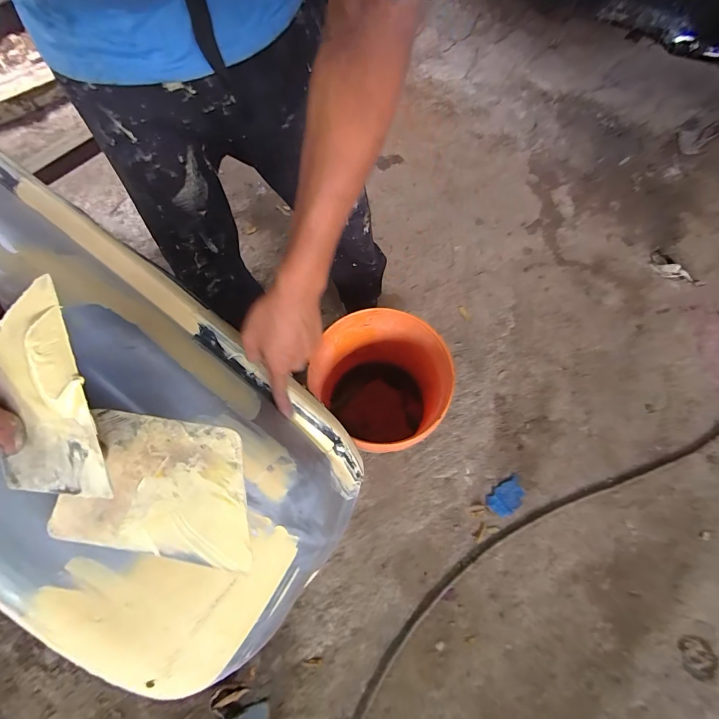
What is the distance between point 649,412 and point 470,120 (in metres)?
1.32

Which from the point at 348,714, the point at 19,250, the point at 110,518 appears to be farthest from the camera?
the point at 348,714

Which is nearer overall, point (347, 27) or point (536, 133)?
point (347, 27)

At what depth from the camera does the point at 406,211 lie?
50.94 inches

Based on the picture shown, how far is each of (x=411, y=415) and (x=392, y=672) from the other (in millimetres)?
607

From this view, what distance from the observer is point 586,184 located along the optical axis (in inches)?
54.09

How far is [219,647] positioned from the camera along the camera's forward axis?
0.31m

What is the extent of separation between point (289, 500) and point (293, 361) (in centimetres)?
14.3

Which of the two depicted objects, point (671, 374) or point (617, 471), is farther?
point (671, 374)

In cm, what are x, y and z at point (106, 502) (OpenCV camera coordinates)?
(-18.0, 10.2, 25.3)

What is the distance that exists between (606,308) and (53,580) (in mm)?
1537

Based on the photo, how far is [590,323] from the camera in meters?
1.18

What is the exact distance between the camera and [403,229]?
1.28m

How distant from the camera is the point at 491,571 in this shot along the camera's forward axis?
0.94 metres

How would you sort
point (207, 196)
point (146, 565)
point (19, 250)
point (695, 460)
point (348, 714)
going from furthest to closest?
point (695, 460), point (348, 714), point (207, 196), point (19, 250), point (146, 565)

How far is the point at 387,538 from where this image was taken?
3.089 ft

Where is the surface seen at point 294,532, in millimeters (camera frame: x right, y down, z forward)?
(-66, 176, 362)

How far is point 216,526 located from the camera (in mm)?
241

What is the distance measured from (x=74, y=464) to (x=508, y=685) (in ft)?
3.55

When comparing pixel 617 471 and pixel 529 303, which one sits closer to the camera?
pixel 617 471

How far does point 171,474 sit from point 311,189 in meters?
0.26

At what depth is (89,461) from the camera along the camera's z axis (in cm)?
22.3

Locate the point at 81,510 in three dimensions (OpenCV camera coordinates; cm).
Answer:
(-19.9, 10.8, 25.5)
